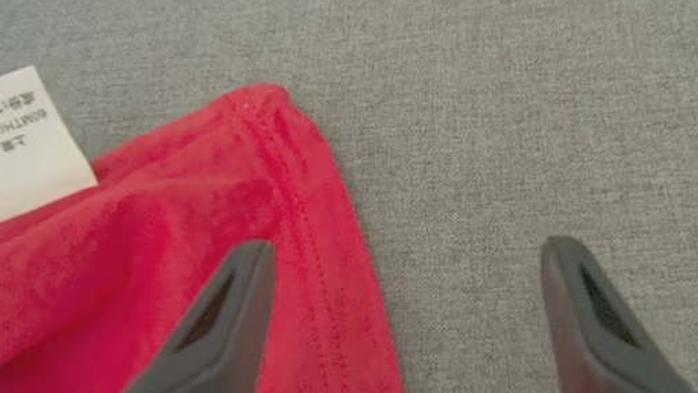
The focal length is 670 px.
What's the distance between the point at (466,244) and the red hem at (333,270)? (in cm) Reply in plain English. From the point at (466,244) to the red hem at (333,270) it is 3.5 centimeters.
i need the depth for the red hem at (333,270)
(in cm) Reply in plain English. From the lens, the red hem at (333,270) is about 16.5 centimeters away.
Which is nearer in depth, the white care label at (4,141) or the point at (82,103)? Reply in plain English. Of the white care label at (4,141) and the point at (82,103), the shallower in depth is the white care label at (4,141).
